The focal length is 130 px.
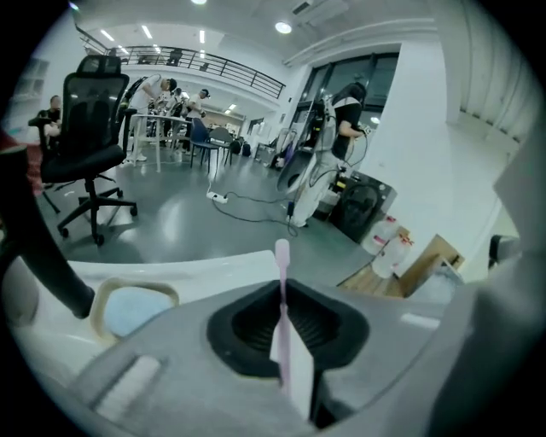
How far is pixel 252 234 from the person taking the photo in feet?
3.461

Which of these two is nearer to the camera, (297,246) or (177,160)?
(297,246)

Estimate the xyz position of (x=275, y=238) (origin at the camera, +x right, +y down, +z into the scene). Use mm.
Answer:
(-33, 202, 1124)

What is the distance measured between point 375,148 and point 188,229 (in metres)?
2.982

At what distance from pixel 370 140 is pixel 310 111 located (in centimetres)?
238.1

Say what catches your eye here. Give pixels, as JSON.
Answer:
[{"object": "thin pink toothbrush", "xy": [281, 257]}]

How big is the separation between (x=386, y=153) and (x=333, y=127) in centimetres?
176.9

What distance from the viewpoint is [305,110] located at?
12.479ft

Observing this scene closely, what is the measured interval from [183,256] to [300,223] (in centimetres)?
111.6

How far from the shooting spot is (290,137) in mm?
3841

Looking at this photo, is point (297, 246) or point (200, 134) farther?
point (200, 134)

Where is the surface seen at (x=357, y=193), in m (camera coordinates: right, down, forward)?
(1.035, -0.301, 1.565)

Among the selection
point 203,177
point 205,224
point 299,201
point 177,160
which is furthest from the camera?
point 177,160

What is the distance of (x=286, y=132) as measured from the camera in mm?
4037

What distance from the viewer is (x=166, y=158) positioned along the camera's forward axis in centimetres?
185.1

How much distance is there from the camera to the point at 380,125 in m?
1.749

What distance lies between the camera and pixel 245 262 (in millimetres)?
208

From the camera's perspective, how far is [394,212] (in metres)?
1.701
